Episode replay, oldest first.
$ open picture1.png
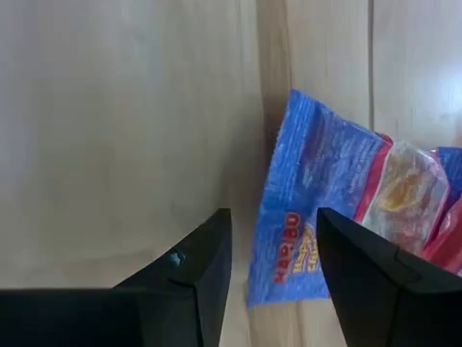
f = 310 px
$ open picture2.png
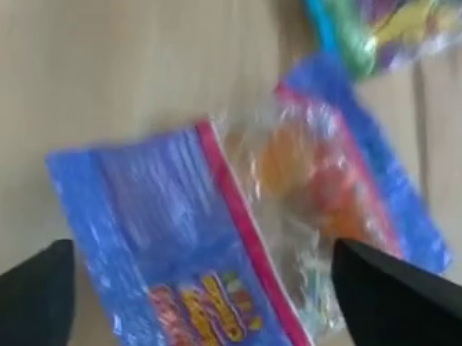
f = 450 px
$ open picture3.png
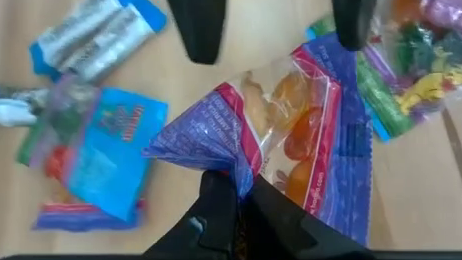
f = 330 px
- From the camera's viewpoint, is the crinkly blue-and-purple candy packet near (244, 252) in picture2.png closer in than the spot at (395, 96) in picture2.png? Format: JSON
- {"estimate": true}
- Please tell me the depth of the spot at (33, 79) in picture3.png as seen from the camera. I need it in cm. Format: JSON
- {"estimate_cm": 24}
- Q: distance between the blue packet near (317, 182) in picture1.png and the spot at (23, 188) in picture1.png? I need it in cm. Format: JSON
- {"estimate_cm": 10}
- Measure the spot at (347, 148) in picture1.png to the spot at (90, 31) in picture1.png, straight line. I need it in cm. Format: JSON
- {"estimate_cm": 9}
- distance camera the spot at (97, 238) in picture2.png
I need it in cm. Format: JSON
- {"estimate_cm": 11}
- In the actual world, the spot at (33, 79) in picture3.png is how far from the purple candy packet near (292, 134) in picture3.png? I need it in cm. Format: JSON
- {"estimate_cm": 22}
